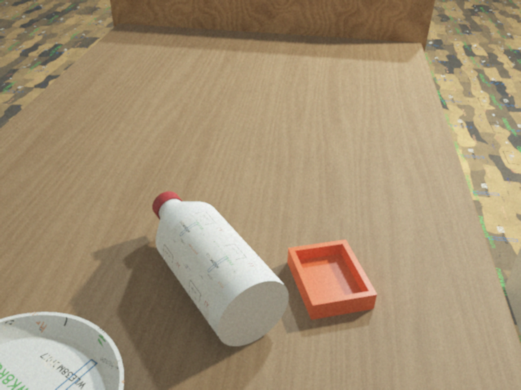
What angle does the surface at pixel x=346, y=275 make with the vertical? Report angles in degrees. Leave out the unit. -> 89
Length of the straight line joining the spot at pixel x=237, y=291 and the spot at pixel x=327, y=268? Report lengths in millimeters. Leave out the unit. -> 136
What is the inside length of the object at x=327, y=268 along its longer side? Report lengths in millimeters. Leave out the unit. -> 66
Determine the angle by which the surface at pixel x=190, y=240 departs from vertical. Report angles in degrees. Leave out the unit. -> 59
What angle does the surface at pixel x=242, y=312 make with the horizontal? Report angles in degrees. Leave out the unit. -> 90
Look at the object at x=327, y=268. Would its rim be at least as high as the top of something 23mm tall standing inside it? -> Nope
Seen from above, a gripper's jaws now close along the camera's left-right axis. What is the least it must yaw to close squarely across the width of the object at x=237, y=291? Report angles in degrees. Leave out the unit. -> 33
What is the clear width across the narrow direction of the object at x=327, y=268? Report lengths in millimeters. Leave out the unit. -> 49
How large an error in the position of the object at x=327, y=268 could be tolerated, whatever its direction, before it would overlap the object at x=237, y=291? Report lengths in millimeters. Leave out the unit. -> 25
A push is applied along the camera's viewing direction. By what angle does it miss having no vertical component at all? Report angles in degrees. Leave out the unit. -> 35
